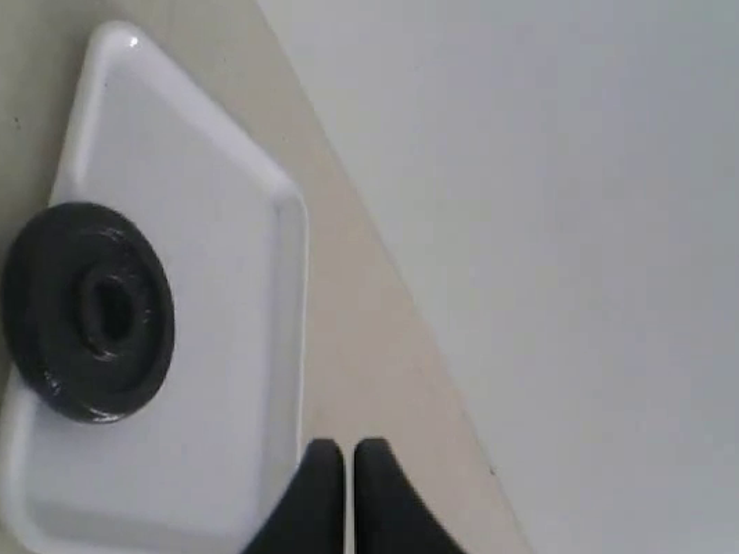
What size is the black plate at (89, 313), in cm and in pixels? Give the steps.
Real size ≈ 9.0 cm
Opposite edges: (87, 202), (87, 421)
Apparent size = 421 - 202 = 219 px
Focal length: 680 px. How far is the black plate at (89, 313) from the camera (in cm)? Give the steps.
Depth = focal length · real size / apparent size = 680 · 9.0 / 219 = 27.9 cm
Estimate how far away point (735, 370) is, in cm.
62.4
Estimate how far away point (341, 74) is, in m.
0.546
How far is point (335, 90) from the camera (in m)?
0.558
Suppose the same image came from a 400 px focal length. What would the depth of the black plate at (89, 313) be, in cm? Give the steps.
Depth = focal length · real size / apparent size = 400 · 9.0 / 219 = 16.4 cm
